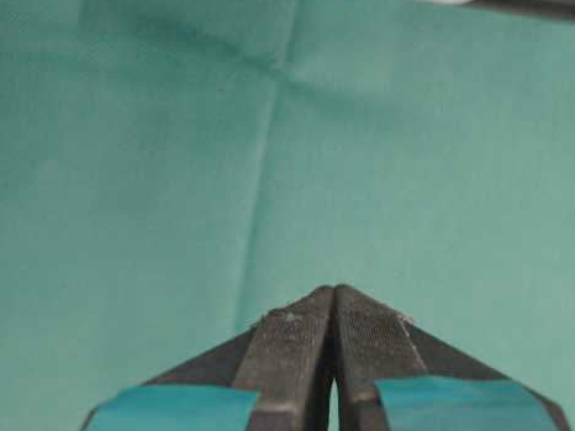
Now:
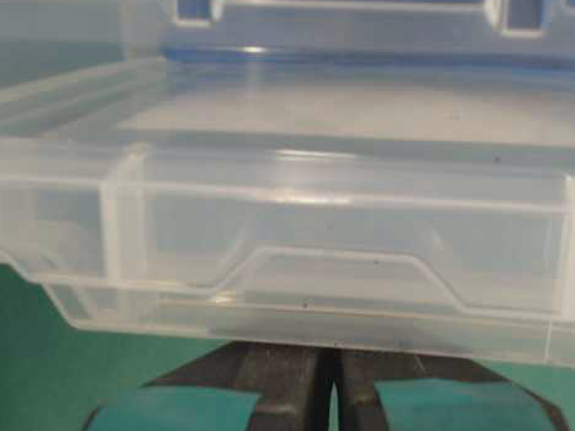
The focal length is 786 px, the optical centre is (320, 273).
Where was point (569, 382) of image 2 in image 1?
[453, 256]
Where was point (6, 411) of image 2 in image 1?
out of view
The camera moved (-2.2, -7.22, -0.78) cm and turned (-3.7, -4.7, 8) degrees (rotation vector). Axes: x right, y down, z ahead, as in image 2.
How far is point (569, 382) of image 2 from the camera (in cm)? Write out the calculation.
Match in image 1: (453, 256)
Lens distortion: small
With the camera's turn undone = (453, 256) rotated by (3.7, 4.7, -8) degrees = (514, 181)
Disparity in y = 181 − 382 = -201 px
Pixels from centre = 181 − 273 = -92 px
Depth = (focal length × move down − pixels from centre × move ahead) ÷ disparity = (786 × (-7.22) − (-92) × (-0.78)) ÷ (-201) = (-5674.92 − 71.76) ÷ (-201) = -5746.68 ÷ (-201) = 28.6 cm
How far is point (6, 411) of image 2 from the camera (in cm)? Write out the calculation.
Match in image 1: out of view, so can't triangulate
Depth ≈ 32.8 cm
